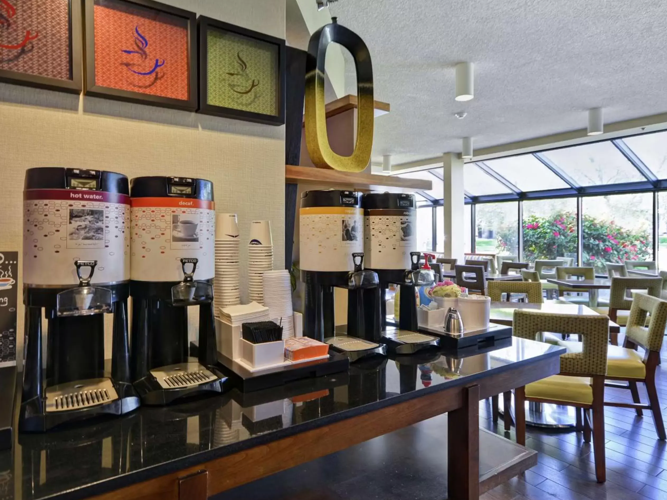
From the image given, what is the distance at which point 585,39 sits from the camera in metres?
3.07

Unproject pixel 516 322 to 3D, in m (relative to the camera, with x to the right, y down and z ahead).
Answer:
(0.95, 0.38, 2.23)

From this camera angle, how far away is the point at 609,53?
3336mm

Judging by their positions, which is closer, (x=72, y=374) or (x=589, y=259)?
(x=72, y=374)

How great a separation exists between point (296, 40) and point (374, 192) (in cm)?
125

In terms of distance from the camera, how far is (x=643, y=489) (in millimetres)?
2096

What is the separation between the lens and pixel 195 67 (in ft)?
3.85

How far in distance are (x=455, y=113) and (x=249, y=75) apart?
13.7 feet

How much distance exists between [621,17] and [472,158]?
4.48 m

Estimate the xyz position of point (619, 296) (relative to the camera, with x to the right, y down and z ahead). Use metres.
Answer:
(2.74, 0.45, 4.14)

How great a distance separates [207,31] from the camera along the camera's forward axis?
118 cm

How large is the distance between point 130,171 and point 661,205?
7.11 m

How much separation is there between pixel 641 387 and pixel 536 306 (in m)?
1.22

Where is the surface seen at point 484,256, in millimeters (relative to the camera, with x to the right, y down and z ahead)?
(2828, 113, 8049)

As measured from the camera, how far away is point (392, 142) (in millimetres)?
6533

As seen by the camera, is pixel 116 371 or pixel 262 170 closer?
pixel 116 371

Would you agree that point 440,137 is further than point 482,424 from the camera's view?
Yes

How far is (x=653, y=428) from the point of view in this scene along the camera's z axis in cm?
274

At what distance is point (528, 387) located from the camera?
228 cm

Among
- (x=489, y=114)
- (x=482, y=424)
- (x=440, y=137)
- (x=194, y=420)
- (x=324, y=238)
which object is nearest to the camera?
(x=194, y=420)

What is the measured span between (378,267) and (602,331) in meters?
1.49

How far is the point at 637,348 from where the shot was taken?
4.01 m

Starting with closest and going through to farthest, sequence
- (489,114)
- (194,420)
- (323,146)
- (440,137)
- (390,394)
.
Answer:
(194,420) → (390,394) → (323,146) → (489,114) → (440,137)
